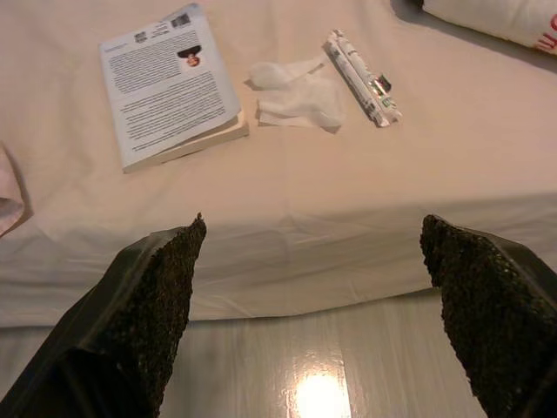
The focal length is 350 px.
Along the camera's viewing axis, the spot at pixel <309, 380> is 660 millimetres out.
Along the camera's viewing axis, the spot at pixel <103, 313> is 61 millimetres out.
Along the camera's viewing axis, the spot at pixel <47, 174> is 385 millimetres out.
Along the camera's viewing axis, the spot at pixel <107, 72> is 437 millimetres out.
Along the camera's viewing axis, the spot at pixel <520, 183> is 380 millimetres out.
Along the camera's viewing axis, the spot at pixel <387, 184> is 379 millimetres out.
